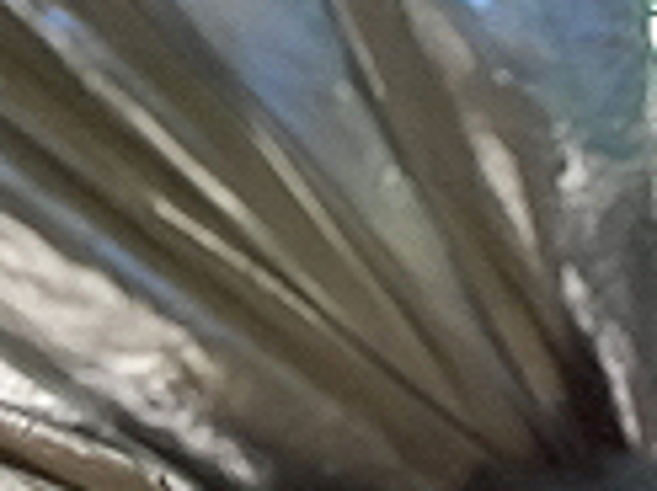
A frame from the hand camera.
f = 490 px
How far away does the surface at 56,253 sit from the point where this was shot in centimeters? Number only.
8.6
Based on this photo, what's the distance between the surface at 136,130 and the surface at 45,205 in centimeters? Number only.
2.1
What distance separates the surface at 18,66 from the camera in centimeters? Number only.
8.5
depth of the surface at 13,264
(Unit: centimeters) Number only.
8.5
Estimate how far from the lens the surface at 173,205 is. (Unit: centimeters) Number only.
9.3
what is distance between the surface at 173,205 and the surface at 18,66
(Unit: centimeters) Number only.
3.5
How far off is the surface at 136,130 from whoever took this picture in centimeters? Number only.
9.1
